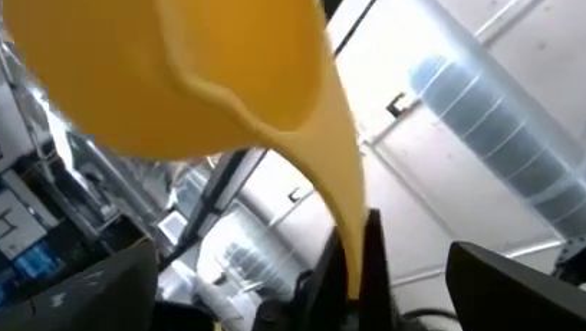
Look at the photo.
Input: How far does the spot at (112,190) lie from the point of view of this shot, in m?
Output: Looking through the camera, the spot at (112,190) is about 5.16 metres away.
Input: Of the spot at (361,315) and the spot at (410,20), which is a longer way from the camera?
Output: Comparing the spot at (361,315) with the spot at (410,20), the object at greater depth is the spot at (410,20).
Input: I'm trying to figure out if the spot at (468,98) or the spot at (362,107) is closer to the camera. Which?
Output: Of the spot at (468,98) and the spot at (362,107), the one in front from the camera's view is the spot at (468,98).
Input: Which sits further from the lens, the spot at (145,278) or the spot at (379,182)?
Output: Looking at the spot at (379,182) and the spot at (145,278), the one further back is the spot at (379,182).
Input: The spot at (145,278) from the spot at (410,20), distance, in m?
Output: The distance separating the spot at (145,278) and the spot at (410,20) is roughly 1.71 metres.
